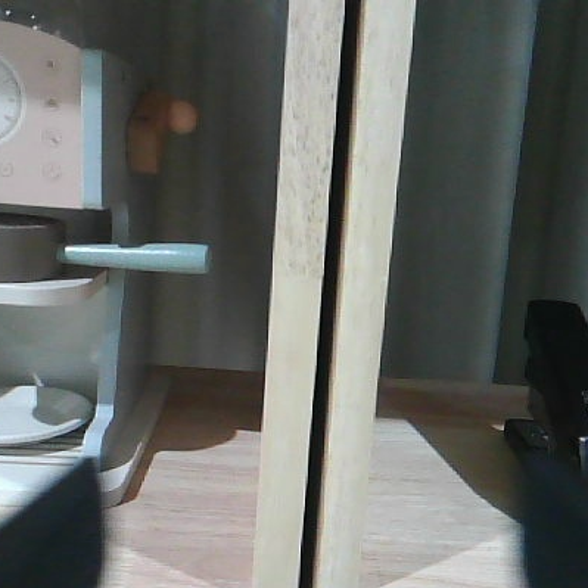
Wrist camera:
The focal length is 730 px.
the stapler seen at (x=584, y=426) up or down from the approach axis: down
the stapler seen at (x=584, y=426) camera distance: 37.9 cm
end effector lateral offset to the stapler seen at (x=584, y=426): 14.1 cm to the right
